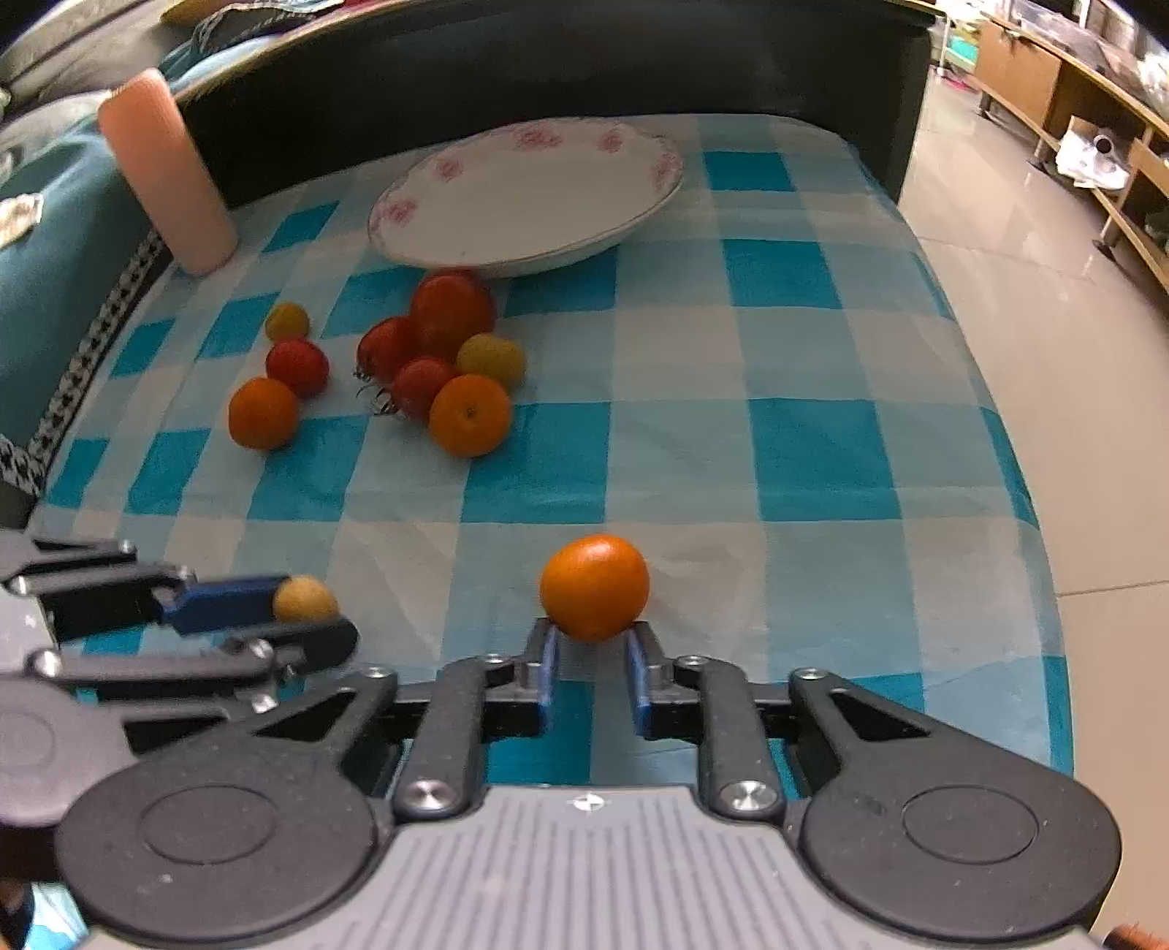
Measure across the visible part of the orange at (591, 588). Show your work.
Real span ≈ 2.9 cm
Opposite edges: (550, 617), (641, 556)
Span in pixels = √((641 − 550)² + (617 − 556)²) = 110 px
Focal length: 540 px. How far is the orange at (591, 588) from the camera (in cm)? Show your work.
Distance from the camera = focal length × real span ÷ span in pixels = 540 × 2.9 ÷ 110 = 14.2 cm
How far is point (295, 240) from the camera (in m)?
0.338
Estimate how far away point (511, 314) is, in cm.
25.8
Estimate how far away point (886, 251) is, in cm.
25.0
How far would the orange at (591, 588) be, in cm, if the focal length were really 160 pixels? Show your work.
Distance from the camera = focal length × real span ÷ span in pixels = 160 × 2.9 ÷ 110 = 4.2 cm
